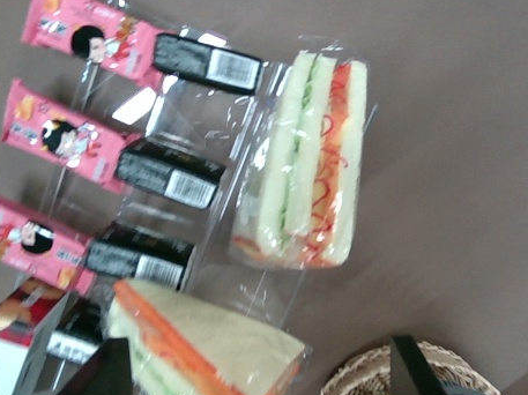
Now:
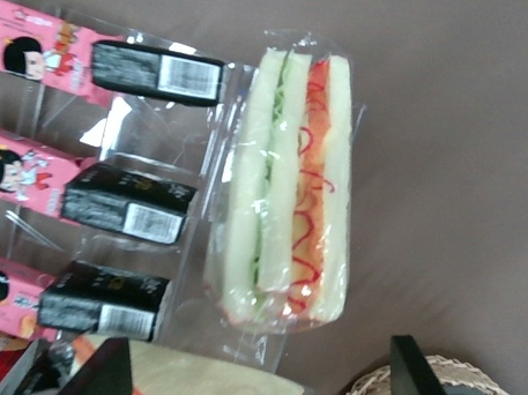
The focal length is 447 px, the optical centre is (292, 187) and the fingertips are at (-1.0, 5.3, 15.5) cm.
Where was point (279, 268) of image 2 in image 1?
[301, 217]
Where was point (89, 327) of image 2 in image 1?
[127, 274]
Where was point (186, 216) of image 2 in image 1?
[217, 188]
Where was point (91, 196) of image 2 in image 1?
[142, 162]
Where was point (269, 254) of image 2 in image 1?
[294, 206]
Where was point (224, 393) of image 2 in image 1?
[239, 335]
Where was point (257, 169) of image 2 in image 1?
[288, 143]
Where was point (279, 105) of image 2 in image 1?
[307, 96]
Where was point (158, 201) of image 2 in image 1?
[197, 171]
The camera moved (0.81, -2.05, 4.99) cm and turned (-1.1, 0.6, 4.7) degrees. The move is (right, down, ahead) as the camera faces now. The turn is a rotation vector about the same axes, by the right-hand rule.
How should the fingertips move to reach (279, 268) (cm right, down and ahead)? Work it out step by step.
Match in image 1: (301, 217)
Lens distortion: small
With the camera's turn undone = (301, 217) rotated by (1.1, -0.6, -4.7) degrees = (298, 208)
Shift in y = 208 − 268 = -60 px
Pixels from centre = 208 − 187 = 21 px
Depth = (focal length × move down − pixels from centre × move ahead) ÷ shift = (447 × (-2.05) − 21 × 4.99) ÷ (-60) = (-916.35 − 104.79) ÷ (-60) = -1021.14 ÷ (-60) = 17.0 cm
Right of the camera = (x − centre x) × depth ÷ focal length = (279 − 292) × 17.0 ÷ 447 = -0.5 cm
Down from the camera = (y − centre y) × depth ÷ focal length = (268 − 187) × 17.0 ÷ 447 = 3.1 cm
From the fingertips = (right, down, depth) − fingertips = (-0.5, 3.1, 17.0) − (-1.0, 5.3, 15.5) = (0.5, -2.2, 1.5) cm
Is that point where the fingertips would close? no
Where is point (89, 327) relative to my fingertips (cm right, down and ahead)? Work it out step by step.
Match in image 1: (127, 274)
Lens distortion: small
With the camera's turn undone = (127, 274) rotated by (1.1, -0.6, -4.7) degrees = (130, 279)
Shift in y = 279 − 327 = -48 px
Pixels from centre = 279 − 187 = 92 px
Depth = (focal length × move down − pixels from centre × move ahead) ÷ shift = (447 × (-2.05) − 92 × 4.99) ÷ (-48) = (-916.35 − 459.08) ÷ (-48) = -1375.43 ÷ (-48) = 28.7 cm
Right of the camera = (x − centre x) × depth ÷ focal length = (89 − 292) × 28.7 ÷ 447 = -13.0 cm
Down from the camera = (y − centre y) × depth ÷ focal length = (327 − 187) × 28.7 ÷ 447 = 9.0 cm
From the fingertips = (right, down, depth) − fingertips = (-13.0, 9.0, 28.7) − (-1.0, 5.3, 15.5) = (-12.0, 3.7, 13.2) cm
Is that point where the fingertips would close? no
